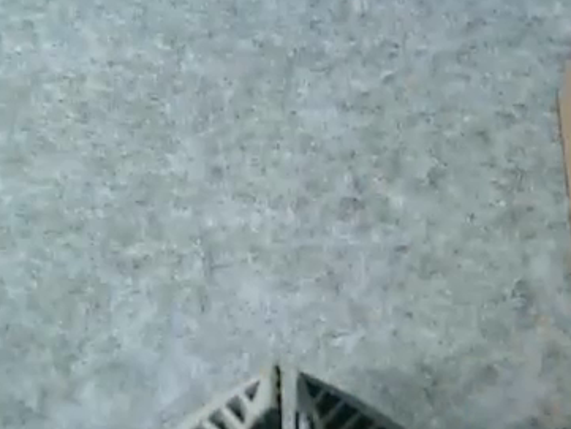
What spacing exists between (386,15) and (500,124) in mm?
74

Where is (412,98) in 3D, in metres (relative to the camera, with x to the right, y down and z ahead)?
(0.048, -0.043, 0.270)

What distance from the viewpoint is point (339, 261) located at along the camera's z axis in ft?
0.717

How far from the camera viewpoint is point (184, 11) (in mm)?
299

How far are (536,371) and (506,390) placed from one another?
0.012 metres

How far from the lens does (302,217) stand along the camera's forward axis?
0.230 meters

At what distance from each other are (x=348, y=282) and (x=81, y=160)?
0.098m

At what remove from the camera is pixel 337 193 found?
23.8 centimetres

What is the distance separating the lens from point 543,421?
18.5 centimetres

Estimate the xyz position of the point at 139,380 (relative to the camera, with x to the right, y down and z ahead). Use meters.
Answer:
(-0.039, 0.044, 0.192)

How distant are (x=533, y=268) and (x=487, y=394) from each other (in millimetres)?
50

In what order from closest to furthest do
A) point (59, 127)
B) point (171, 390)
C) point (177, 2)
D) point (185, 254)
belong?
point (171, 390) < point (185, 254) < point (59, 127) < point (177, 2)

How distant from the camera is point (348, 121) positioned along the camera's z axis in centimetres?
26.1

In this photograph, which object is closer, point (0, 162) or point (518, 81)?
point (0, 162)

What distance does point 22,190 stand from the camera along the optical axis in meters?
0.236

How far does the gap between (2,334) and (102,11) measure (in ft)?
0.481

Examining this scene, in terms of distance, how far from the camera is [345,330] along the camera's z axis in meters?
0.202

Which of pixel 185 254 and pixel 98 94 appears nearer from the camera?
pixel 185 254

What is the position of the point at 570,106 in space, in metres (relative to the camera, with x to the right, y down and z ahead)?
(0.101, -0.038, 0.249)

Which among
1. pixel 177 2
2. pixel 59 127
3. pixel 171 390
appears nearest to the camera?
pixel 171 390

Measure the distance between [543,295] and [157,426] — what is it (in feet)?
0.392

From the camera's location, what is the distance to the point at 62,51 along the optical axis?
28.0 cm
